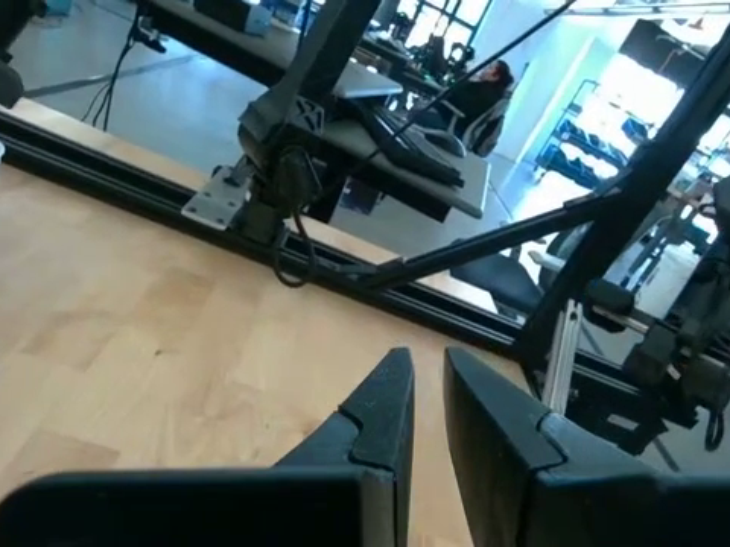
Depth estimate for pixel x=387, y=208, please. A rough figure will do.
3179 mm.

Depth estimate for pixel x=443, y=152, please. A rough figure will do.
1212 mm.

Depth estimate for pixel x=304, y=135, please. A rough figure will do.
503 mm.

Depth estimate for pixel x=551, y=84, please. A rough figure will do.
4622 mm.

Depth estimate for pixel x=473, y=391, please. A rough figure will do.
82 mm.

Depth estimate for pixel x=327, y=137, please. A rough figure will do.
948 mm.

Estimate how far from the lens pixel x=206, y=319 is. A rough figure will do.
435 mm.

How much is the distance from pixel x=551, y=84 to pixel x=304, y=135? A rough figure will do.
4802 mm.

